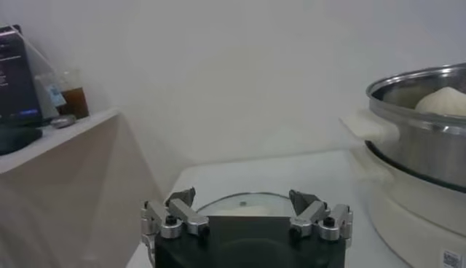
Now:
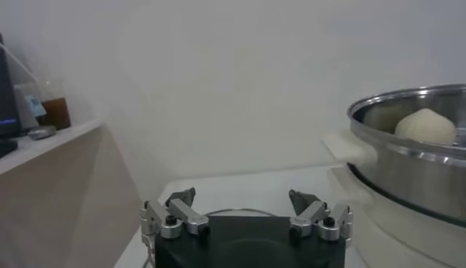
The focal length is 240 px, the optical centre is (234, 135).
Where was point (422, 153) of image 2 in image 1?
[446, 127]
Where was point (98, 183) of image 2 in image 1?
[116, 170]
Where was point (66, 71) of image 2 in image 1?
[82, 62]
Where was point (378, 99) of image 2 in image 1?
[398, 79]
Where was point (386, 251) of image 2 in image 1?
[406, 228]
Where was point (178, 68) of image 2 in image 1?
[191, 55]
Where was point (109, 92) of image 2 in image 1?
[124, 81]
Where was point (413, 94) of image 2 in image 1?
[435, 73]
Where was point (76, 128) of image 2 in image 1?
[94, 117]
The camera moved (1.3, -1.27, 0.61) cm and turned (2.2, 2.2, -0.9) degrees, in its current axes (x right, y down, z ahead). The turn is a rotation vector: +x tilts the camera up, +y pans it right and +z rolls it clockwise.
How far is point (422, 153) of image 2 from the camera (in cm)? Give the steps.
Match in image 1: (446, 127)
Lens distortion: small
Without the rotation = (446, 127) rotated by (-2.2, -2.2, 0.9) degrees = (430, 139)
Parallax in y = 139 - 153 = -14 px
Pixels from centre = 139 - 135 = 4 px
Depth = (focal length * move down - pixels from centre * move ahead) / parallax = (240 * (-1.27) - 4 * 0.61) / (-14) = (-304.8 - 2.44) / (-14) = -307.24 / (-14) = 21.9 cm
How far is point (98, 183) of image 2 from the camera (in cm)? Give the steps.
Match in image 1: (116, 170)
Lens distortion: small
Without the rotation = (116, 170) rotated by (-2.2, -2.2, 0.9) degrees = (103, 178)
Parallax in x = 103 - 98 = 5 px, too small to triangulate
Depth by eye ≈ 74.6 cm
